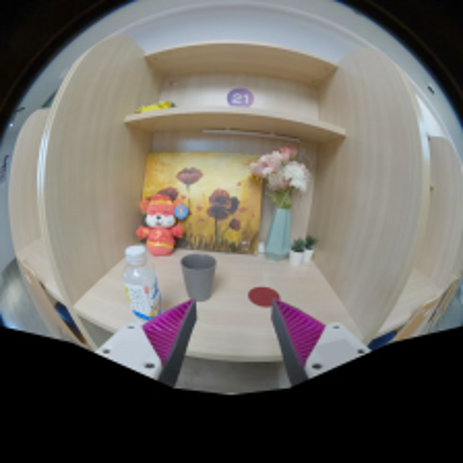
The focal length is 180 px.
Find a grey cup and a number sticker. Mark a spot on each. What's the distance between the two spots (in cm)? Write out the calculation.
Grey cup: at (199, 275), depth ~ 39.4 cm
Number sticker: at (240, 98), depth ~ 62.3 cm
Gap across the image ~ 68.3 cm
Depth gap = 62.3 - 39.4 = 22.9 cm
Distance = sqrt(gap across the image**2 + depth gap**2) = sqrt(68.3**2 + 22.9**2) = 72.0 cm
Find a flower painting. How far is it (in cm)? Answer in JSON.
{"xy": [207, 203], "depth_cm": 69.8}
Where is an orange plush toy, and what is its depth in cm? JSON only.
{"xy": [162, 222], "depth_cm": 60.6}
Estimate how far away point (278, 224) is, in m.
0.639
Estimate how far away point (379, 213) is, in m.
0.309
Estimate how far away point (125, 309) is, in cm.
35.7
